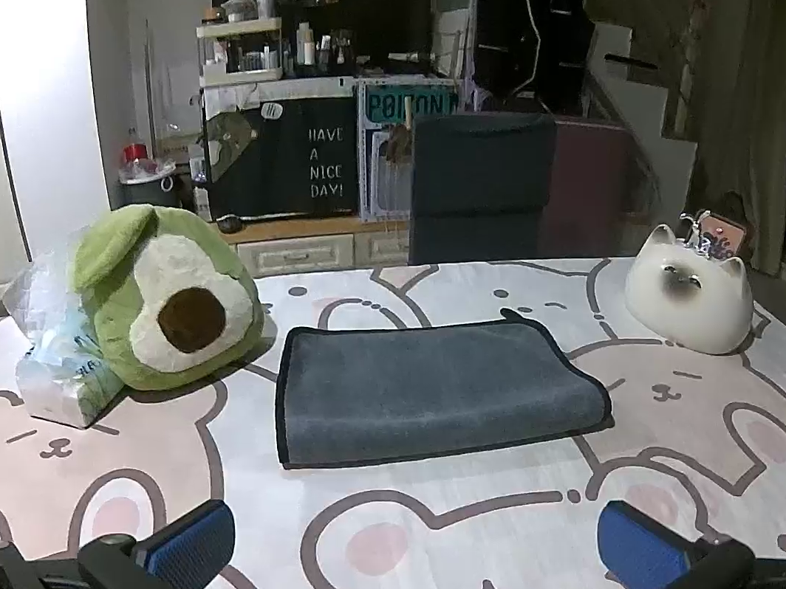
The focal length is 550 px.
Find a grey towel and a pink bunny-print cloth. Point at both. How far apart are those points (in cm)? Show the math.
Grey towel: pixel (436, 393), depth: about 52.0 cm
Pink bunny-print cloth: pixel (388, 525), depth: about 40.8 cm
Gap in the image plane: about 10.6 cm
Depth gap = 52.0 - 40.8 = 11.2 cm
Total distance = sqrt(gap in the image plane^2 + depth gap^2) = sqrt(10.6^2 + 11.2^2) = 15.4 cm
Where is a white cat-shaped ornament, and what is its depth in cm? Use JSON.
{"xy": [691, 297], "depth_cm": 59.0}
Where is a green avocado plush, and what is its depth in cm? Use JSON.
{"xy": [171, 297], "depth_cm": 49.1}
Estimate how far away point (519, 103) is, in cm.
196.6
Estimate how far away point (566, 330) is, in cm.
64.1
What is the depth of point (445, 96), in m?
1.987
